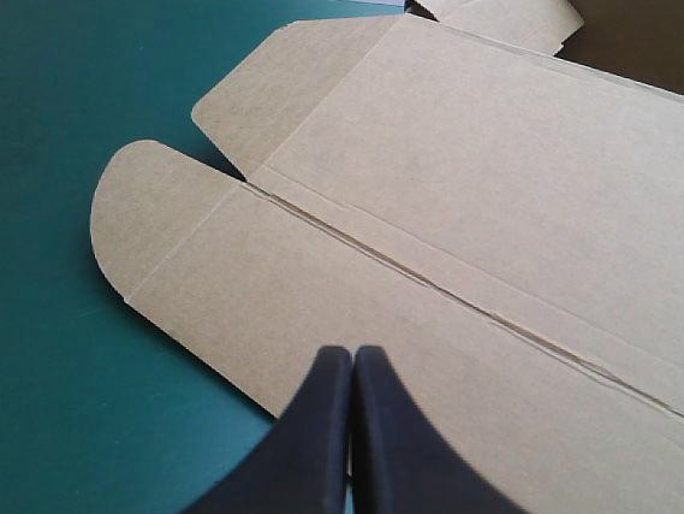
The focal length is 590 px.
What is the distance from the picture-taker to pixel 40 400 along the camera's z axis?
29.4 cm

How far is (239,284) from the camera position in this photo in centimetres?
32.3

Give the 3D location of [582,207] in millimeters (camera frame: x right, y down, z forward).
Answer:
(129, -27, 319)

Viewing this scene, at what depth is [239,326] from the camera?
31.1cm

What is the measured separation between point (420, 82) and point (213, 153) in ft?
0.55

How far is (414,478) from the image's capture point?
7.5 cm

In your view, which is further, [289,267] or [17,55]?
[17,55]

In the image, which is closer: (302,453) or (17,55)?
(302,453)

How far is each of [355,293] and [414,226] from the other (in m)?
0.05

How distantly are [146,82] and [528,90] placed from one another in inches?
13.33

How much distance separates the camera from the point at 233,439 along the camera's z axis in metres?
0.28

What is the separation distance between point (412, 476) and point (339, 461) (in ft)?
0.03

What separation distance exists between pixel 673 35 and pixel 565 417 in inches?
15.42

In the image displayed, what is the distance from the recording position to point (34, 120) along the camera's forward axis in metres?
0.48

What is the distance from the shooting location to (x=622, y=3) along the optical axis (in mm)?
506

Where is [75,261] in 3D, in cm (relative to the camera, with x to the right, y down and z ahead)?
(-16.2, 0.3, 36.3)

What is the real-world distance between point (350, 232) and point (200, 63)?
1.058 feet

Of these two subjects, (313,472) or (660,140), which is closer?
(313,472)

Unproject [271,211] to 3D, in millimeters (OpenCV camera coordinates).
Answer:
(-41, -27, 346)

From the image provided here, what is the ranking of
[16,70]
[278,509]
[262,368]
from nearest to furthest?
[278,509] < [262,368] < [16,70]

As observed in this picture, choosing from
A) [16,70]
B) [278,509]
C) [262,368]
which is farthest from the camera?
[16,70]

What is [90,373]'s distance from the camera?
0.30 m

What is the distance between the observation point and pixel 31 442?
0.912 ft
